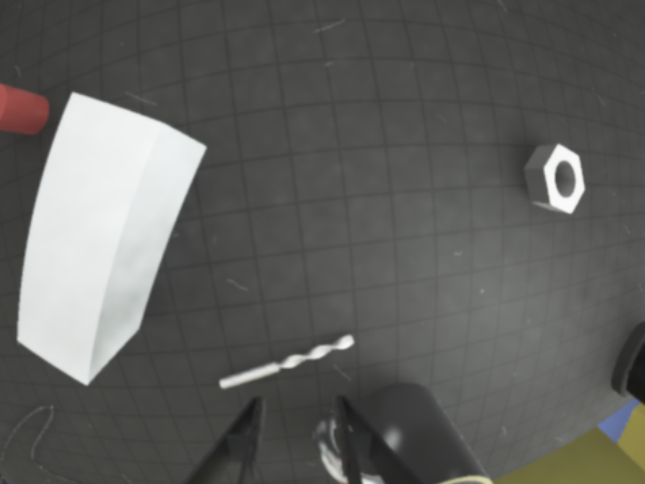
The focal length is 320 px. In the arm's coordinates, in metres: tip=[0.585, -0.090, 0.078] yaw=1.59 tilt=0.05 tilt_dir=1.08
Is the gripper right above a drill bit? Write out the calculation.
Drill bit: pixel (283, 364)
Spot straight below the gripper: (294, 348)
Gap right in the image ≈ -0.007 m
Gap up in the image ≈ -0.007 m
Image right, in the arm's axes = (cos(yaw), sin(yaw)) = (cos(1.59), sin(1.59)) = (-0.019, 1.000)
Image up, in the arm's axes = (-sin(yaw), cos(yaw)) = (-1.000, -0.019)
Move = gap right · image right + gap up · image up = -0.007 · (-0.019, 1.000) + (-0.007) · (-1.000, -0.019) = (0.007, -0.007) m
Goal = tip + move = (0.585, -0.090) + (0.007, -0.007) = (0.592, -0.097) m
Length of the move = √(0.007² + (-0.007)²) = 0.010 m
Lined up (within 0.02 m)? 0.010 < 0.02, so yes
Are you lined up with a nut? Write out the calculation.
Nut: pixel (564, 178)
Spot straight below the gripper: (294, 348)
Gap right in the image ≈ 0.183 m
Gap up in the image ≈ 0.107 m
Image right, in the arm's axes = (cos(yaw), sin(yaw)) = (cos(1.59), sin(1.59)) = (-0.019, 1.000)
Image up, in the arm's axes = (-sin(yaw), cos(yaw)) = (-1.000, -0.019)
Move = gap right · image right + gap up · image up = 0.183 · (-0.019, 1.000) + 0.107 · (-1.000, -0.019) = (-0.110, 0.181) m
Goal = tip + move = (0.585, -0.090) + (-0.110, 0.181) = (0.475, 0.091) m
Length of the move = √((-0.110)² + 0.181²) = 0.212 m
Lined up (within 0.02 m)? 0.212 ≥ 0.02, so no
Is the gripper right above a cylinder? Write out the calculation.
Cylinder: pixel (14, 110)
Spot straight below the gripper: (294, 348)
Gap right in the image ≈ -0.150 m
Gap up in the image ≈ 0.151 m
Image right, in the arm's axes = (cos(yaw), sin(yaw)) = (cos(1.59), sin(1.59)) = (-0.019, 1.000)
Image up, in the arm's axes = (-sin(yaw), cos(yaw)) = (-1.000, -0.019)
Move = gap right · image right + gap up · image up = -0.150 · (-0.019, 1.000) + 0.151 · (-1.000, -0.019) = (-0.148, -0.153) m
Goal = tip + move = (0.585, -0.090) + (-0.148, -0.153) = (0.437, -0.243) m
Length of the move = √((-0.148)² + (-0.153)²) = 0.213 m
Lined up (within 0.02 m)? 0.213 ≥ 0.02, so no
